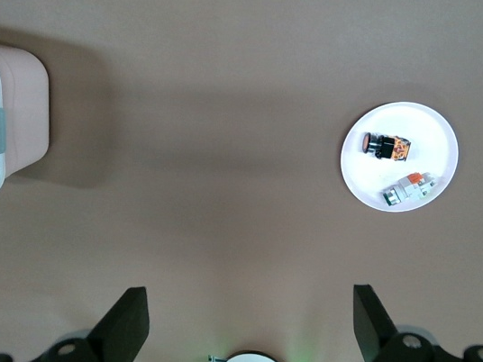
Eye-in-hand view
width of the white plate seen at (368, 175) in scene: 18.6 cm
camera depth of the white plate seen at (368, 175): 58.6 cm
